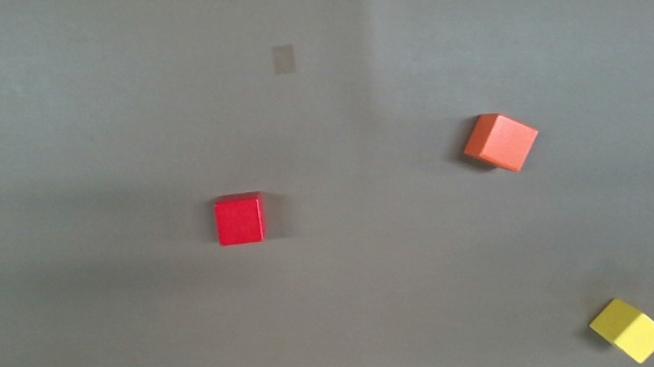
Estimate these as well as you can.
Query: Cutting the print down the middle and keeping only the left piece, would you still have most of the yellow cube at (623, 324)?
Result: no
Query: Should the operator aim the camera further right or left to push the orange cube at (501, 141) out of the frame sooner?
Result: left
Query: For an observer opposite the camera and looking at it, does the yellow cube at (623, 324) appear to the left of the red block at (240, 213)?
Result: yes
Query: If a scanner bar swept this photo starting at its right side, which would it pass over sooner, the orange cube at (501, 141) or the red block at (240, 213)?
Result: the orange cube
